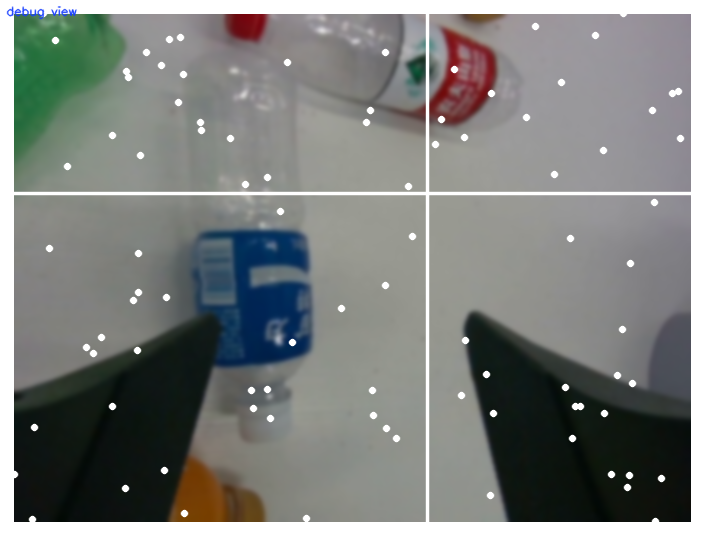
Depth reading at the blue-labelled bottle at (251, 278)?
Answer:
approximately 206 mm
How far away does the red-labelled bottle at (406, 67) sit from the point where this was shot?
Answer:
approximately 268 mm
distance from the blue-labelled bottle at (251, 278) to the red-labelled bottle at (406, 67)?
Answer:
approximately 173 mm
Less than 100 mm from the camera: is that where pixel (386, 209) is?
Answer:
nope
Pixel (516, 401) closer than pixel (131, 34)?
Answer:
yep
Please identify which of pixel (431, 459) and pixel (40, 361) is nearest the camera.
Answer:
pixel (40, 361)
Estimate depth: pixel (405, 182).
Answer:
approximately 333 mm
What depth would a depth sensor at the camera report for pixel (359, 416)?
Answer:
approximately 302 mm
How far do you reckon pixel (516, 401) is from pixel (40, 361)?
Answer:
approximately 231 mm
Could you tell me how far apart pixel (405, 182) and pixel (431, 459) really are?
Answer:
approximately 225 mm
